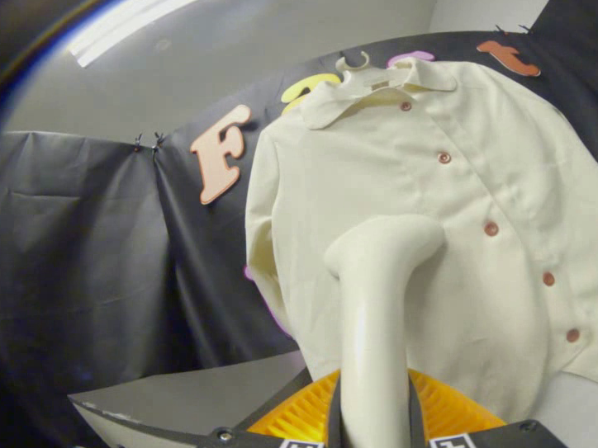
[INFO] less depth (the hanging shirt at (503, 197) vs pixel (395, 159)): the hanging shirt at (503, 197)
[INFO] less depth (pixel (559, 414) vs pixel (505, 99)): pixel (559, 414)
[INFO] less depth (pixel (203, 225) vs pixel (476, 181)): pixel (476, 181)
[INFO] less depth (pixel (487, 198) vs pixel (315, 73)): pixel (487, 198)
